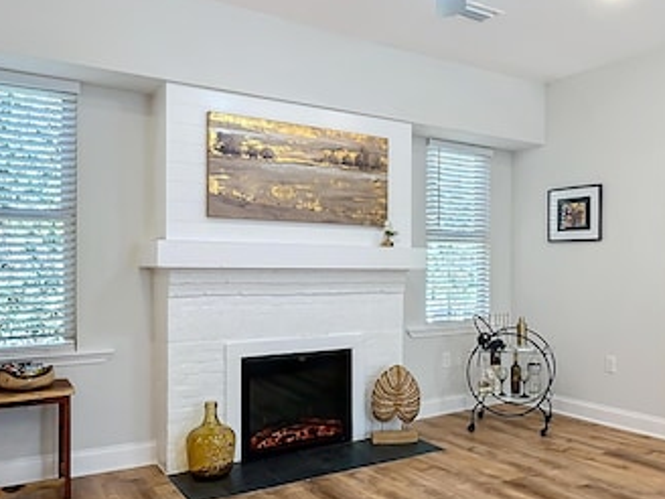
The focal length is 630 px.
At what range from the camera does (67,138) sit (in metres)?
3.94

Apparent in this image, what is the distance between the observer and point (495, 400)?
529 centimetres

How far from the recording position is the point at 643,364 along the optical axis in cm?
432

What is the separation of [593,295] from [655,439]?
116 cm

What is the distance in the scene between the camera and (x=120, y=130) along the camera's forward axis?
4070mm

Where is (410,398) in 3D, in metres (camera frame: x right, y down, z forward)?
(0.57, 1.06, 4.38)

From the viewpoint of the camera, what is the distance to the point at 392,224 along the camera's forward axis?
4.55m

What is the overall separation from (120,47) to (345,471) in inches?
107

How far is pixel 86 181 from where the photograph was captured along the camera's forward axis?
3965mm

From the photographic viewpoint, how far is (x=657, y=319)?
13.9 ft

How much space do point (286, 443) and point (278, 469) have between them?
1.17 ft

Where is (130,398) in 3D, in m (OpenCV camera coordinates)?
(-1.19, 0.91, 4.03)

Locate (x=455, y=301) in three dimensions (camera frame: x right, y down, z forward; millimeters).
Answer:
(1065, 448, 5267)

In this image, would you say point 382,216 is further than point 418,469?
Yes

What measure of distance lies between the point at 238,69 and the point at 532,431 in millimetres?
3233

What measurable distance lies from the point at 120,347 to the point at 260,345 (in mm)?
818

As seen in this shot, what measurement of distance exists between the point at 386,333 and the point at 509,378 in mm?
1296

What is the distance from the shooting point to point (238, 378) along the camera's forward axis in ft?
13.3

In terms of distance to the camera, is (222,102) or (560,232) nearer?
(222,102)

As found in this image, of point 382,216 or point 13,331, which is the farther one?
point 382,216

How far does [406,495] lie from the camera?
130 inches
